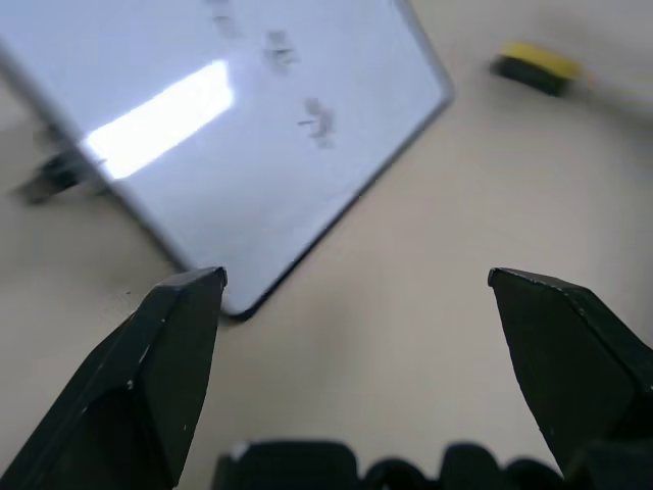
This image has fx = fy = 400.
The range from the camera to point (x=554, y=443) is 8 centimetres.
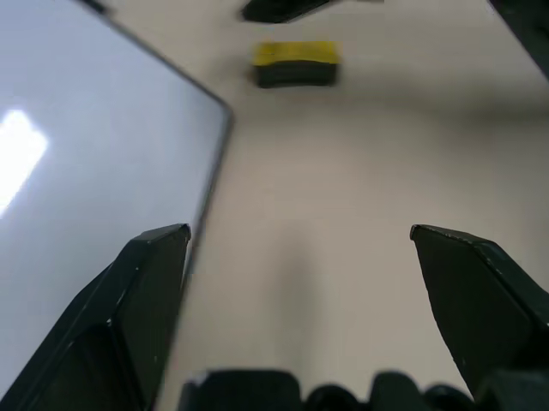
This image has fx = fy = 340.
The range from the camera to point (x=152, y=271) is 7 centimetres.
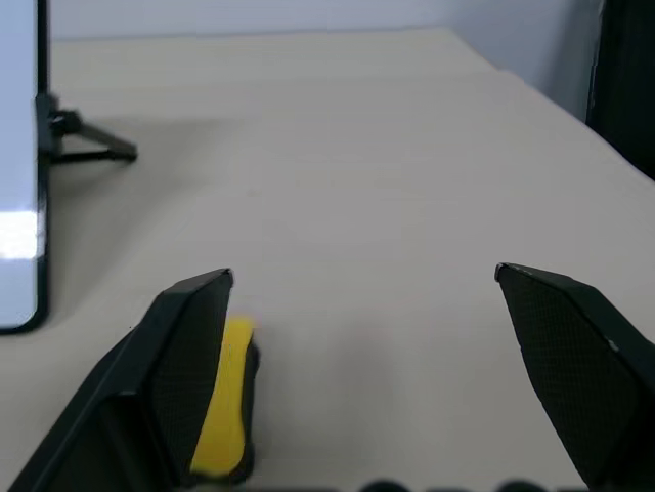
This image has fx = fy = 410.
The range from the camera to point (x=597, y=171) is 30 centimetres.
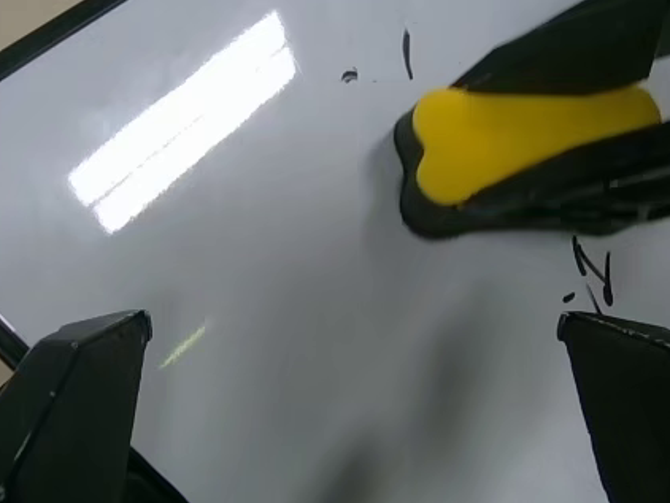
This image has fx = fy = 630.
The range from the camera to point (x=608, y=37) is 13 centimetres.
